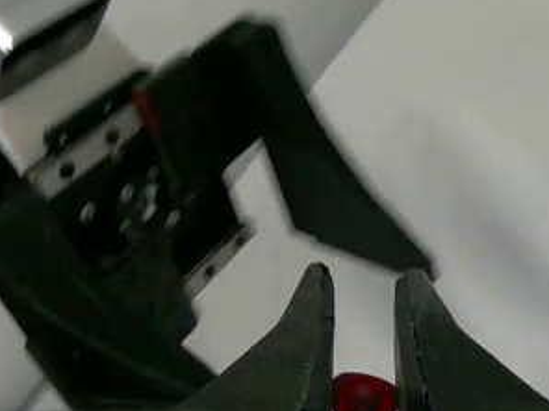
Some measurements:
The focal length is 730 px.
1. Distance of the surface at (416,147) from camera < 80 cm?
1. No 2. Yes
2
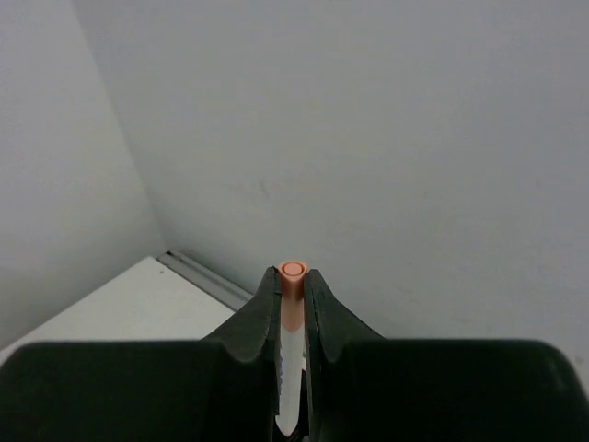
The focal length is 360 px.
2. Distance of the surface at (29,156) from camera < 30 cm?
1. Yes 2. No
2
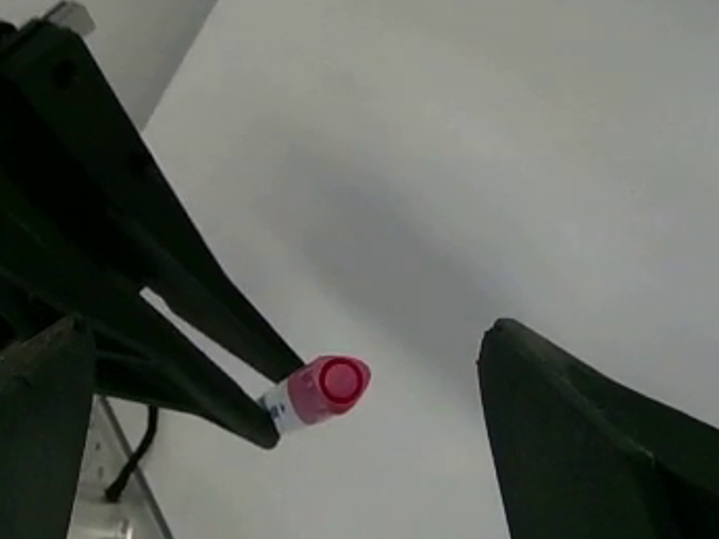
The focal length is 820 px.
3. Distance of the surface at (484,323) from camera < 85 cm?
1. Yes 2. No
1
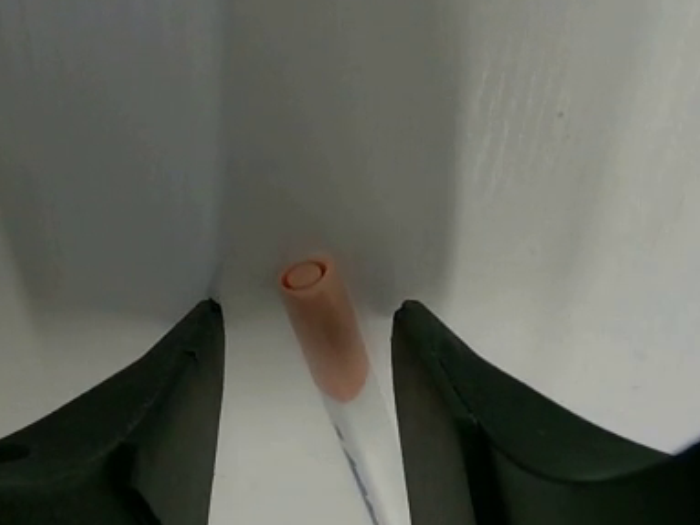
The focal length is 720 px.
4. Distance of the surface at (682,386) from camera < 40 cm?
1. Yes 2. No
1
